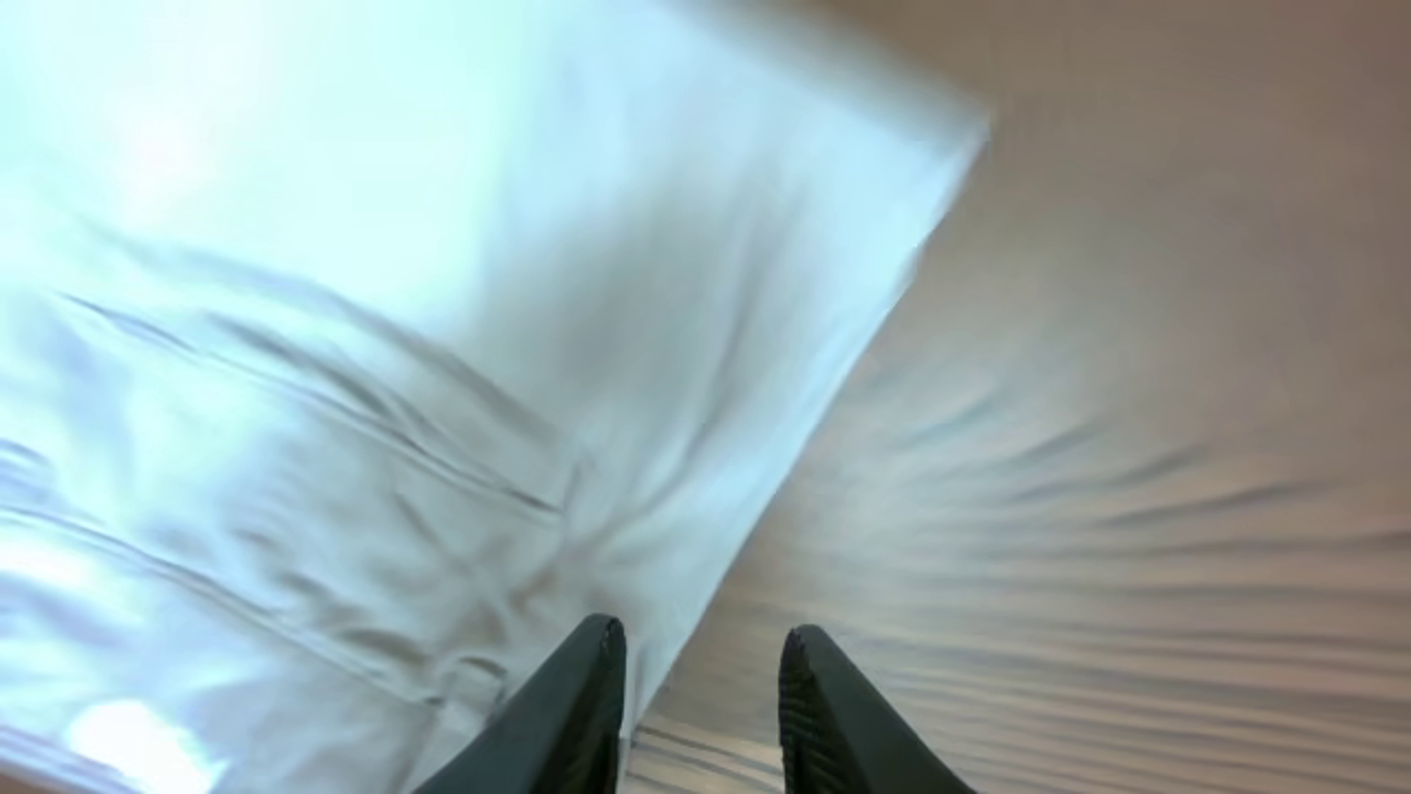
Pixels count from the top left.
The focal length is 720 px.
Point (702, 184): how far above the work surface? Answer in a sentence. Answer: Its height is 55 millimeters.
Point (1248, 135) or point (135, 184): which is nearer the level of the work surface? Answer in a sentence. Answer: Point (1248, 135) is lower.
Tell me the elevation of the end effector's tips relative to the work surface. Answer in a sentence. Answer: The drop is 134 millimeters.
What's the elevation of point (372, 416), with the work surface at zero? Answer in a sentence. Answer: Its height is 37 millimeters.
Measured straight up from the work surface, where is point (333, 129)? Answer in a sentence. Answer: Its height is 43 millimeters.
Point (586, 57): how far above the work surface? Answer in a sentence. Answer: Its height is 53 millimeters.
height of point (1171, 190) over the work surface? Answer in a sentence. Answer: Its height is 0 millimeters.
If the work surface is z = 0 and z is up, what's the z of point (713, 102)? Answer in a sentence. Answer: It's 54 millimeters up.
